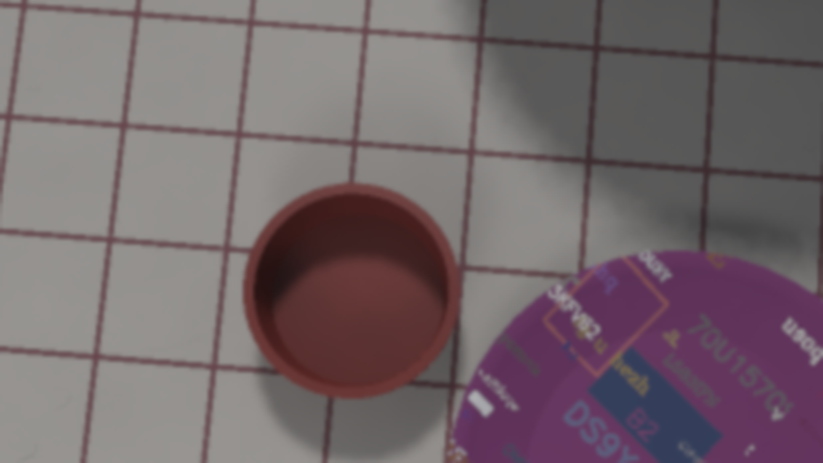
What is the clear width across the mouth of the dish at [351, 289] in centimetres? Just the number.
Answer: 6.8
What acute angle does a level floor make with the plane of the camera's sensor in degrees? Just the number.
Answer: 11
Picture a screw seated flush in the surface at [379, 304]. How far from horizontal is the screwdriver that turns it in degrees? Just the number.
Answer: 90
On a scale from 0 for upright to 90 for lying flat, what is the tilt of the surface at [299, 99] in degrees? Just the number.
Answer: 90
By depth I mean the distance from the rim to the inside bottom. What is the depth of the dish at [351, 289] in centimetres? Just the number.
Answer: 2.6
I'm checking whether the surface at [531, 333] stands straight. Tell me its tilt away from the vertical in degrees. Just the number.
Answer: 70
